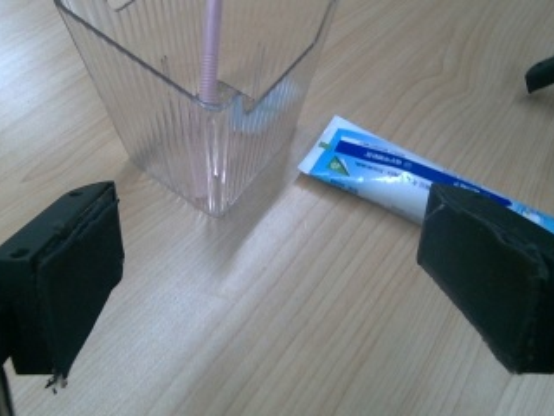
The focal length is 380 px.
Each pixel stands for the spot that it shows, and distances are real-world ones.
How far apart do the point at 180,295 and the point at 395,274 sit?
0.130 meters

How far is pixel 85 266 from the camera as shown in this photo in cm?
7.7

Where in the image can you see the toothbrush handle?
(210, 52)

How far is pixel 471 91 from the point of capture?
1.060 ft

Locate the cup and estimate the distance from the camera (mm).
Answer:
(210, 113), 144 mm

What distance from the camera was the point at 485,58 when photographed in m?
0.346

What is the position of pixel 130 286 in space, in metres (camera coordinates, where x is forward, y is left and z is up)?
(0.210, 0.084, -0.045)

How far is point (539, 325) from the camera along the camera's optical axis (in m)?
0.071

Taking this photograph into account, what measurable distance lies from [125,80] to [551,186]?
0.963 ft

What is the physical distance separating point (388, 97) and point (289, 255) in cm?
16.1

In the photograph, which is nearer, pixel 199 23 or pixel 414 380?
pixel 414 380

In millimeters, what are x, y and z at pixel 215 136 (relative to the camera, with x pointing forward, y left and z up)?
(157, 26, 30)

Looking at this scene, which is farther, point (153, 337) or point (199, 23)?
point (199, 23)

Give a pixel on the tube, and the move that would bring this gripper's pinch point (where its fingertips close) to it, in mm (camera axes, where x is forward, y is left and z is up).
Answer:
(392,174), offset (131, -71, 23)

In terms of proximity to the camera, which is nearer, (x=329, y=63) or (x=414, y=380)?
(x=414, y=380)

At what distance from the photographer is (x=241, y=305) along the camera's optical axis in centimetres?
21.4

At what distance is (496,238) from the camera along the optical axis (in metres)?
0.077

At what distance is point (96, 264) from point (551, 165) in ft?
1.070

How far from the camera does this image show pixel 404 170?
243mm

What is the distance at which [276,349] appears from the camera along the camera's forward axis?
0.673 feet
